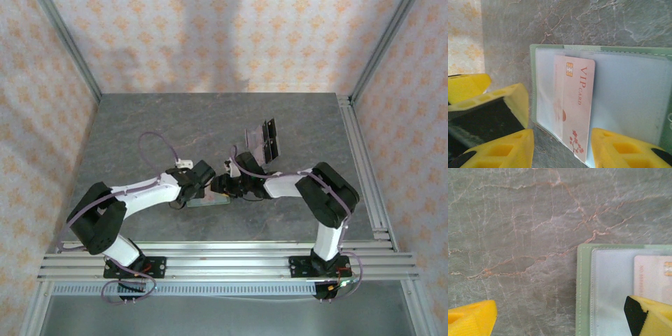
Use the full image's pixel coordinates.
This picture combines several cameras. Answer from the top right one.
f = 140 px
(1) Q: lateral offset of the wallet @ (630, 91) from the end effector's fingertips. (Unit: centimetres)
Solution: right 4.1 cm
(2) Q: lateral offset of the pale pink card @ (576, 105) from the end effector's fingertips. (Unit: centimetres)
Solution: right 1.3 cm
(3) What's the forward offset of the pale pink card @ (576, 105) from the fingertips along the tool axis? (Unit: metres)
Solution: ~0.029 m
